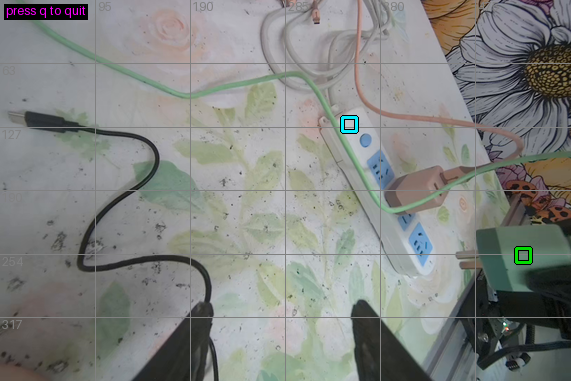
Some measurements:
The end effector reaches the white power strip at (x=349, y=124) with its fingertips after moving 0.07 m right, 0.03 m up and 0.18 m forward.
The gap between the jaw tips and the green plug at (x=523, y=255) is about 0.17 m.
